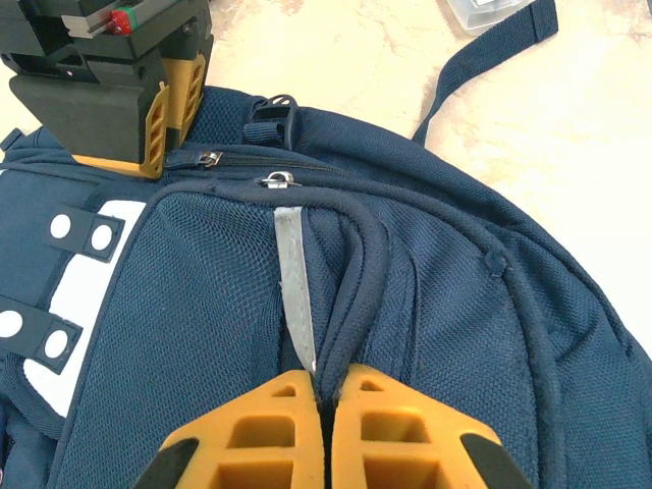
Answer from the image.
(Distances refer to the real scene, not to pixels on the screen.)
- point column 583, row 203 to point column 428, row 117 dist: 10.3 centimeters
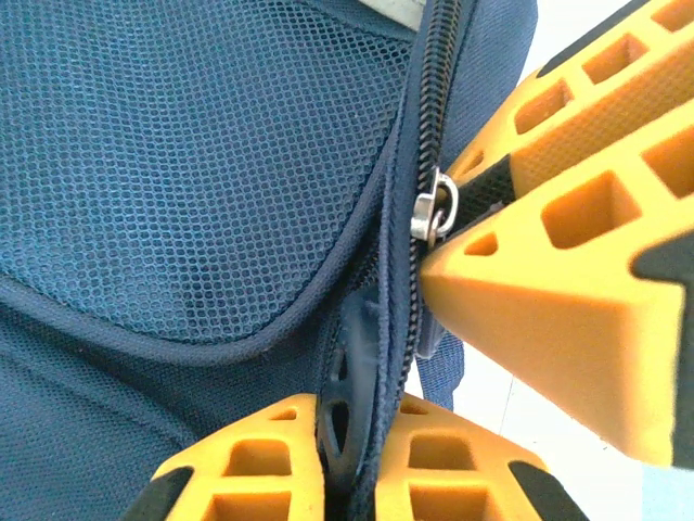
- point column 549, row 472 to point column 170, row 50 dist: 14.6 centimeters
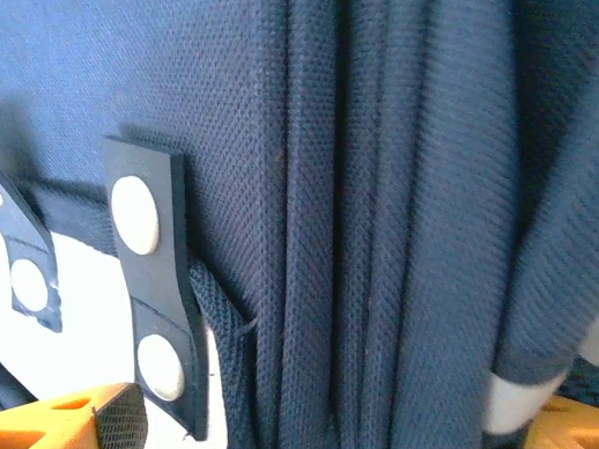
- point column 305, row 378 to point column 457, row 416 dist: 2.5 centimeters
